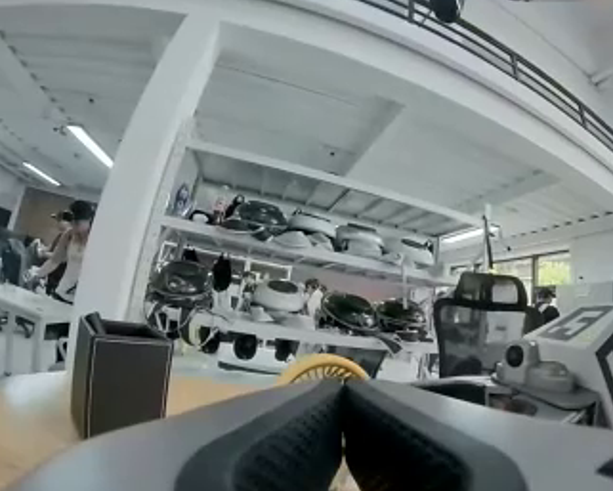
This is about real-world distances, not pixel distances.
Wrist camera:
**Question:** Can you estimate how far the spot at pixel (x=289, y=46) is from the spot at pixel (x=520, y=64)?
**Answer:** 2.62 m

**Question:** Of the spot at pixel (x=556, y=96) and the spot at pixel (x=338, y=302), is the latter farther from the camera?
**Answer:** no

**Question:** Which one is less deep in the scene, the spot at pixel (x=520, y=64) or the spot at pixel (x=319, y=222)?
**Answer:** the spot at pixel (x=319, y=222)

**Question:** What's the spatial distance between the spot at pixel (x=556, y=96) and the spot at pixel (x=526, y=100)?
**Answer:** 1.32 m

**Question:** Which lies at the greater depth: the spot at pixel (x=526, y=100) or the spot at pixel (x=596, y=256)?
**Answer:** the spot at pixel (x=596, y=256)

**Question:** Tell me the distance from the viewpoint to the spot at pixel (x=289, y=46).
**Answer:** 1.56 m

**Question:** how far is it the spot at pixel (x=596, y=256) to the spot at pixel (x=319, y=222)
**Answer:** 4.48 m

